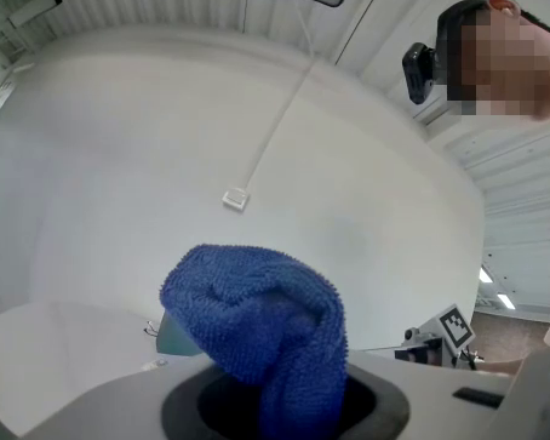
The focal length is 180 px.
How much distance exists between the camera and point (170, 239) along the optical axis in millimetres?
679

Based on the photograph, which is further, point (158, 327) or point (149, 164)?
point (149, 164)

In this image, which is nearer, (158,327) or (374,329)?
(158,327)

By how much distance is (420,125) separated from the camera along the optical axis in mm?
1158

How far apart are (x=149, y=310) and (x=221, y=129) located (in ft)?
2.832

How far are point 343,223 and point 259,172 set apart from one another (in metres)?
0.444

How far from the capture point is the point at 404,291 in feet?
2.641

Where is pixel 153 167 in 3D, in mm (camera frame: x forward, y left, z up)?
(737, 540, 250)

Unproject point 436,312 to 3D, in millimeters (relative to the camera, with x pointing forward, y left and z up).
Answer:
(821, -1024, -533)

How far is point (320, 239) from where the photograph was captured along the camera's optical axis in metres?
0.787

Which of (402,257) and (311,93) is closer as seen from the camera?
(402,257)

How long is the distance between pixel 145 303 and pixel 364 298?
967mm

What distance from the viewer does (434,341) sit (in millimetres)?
166

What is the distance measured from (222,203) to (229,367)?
28.95 inches

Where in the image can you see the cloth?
(259, 331)

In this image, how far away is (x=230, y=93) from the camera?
2.937 feet

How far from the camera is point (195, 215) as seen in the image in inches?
28.33

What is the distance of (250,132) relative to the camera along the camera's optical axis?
2.795 ft
